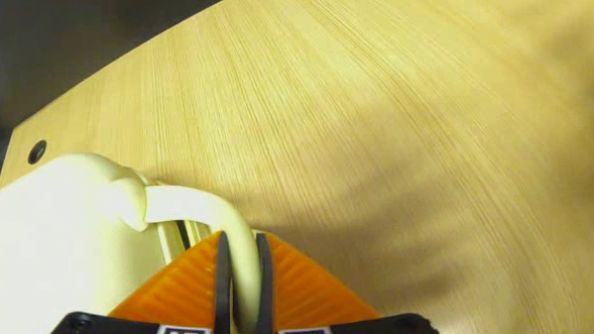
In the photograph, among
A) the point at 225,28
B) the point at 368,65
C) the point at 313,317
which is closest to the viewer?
the point at 313,317

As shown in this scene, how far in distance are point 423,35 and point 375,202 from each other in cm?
21.1

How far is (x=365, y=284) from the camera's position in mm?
225

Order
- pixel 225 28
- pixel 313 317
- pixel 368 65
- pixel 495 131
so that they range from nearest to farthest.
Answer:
pixel 313 317
pixel 495 131
pixel 368 65
pixel 225 28

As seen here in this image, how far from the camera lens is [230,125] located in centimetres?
34.6

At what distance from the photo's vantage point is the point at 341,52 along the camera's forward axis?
339 millimetres

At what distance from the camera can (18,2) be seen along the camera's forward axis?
0.270 m

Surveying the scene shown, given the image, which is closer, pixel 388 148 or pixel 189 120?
pixel 388 148

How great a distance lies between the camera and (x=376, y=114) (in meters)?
0.287

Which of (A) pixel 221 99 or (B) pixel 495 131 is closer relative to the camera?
(B) pixel 495 131

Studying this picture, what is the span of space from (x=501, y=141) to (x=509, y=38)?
0.140 meters

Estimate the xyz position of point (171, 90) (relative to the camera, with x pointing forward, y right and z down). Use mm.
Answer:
(410, -173, -118)

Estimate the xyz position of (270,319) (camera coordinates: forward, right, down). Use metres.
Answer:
(0.087, -0.006, 0.052)

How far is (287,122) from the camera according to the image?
32.1 centimetres

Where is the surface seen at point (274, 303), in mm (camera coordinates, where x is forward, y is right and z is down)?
(97, -5, 51)

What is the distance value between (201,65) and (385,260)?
36.4cm

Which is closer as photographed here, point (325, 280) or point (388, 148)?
point (325, 280)

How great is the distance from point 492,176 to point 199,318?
0.235 meters

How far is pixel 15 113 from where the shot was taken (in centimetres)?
47.3

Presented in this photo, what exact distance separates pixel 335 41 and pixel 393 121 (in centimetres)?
14.4

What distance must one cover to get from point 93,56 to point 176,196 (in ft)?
1.507

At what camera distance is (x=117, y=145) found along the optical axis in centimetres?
39.5

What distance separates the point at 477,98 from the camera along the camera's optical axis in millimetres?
256
